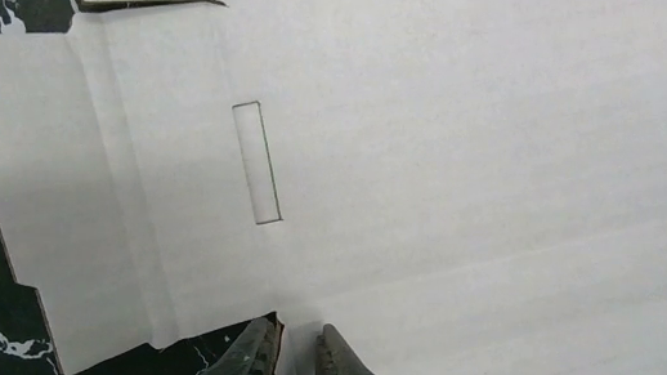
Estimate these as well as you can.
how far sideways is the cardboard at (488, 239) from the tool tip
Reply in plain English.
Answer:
Roughly 5.5 centimeters to the right for the cardboard at (488, 239).
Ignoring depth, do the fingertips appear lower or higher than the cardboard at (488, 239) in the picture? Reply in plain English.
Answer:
In the picture, the fingertips appear lower than the cardboard at (488, 239).
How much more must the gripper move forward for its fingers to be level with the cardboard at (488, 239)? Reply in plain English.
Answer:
Estimated 2.6 centimeters.
